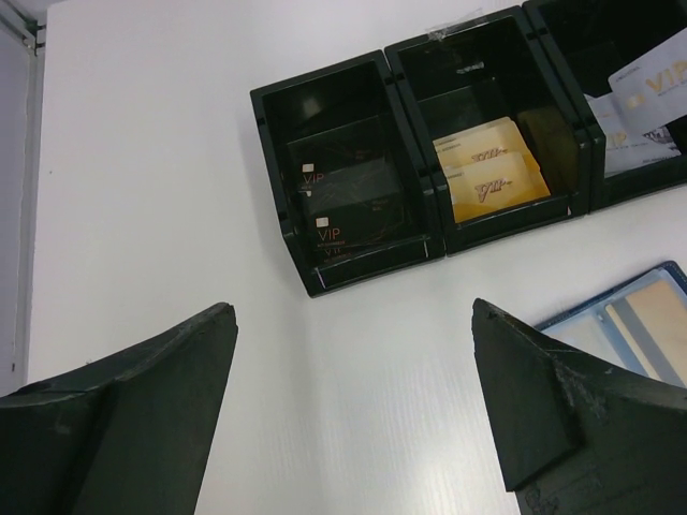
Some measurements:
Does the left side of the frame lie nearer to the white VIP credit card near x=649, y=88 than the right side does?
no
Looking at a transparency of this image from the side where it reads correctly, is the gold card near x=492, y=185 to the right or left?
right
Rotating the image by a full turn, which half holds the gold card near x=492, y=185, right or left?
right
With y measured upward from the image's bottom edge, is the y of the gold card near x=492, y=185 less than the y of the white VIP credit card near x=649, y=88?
yes
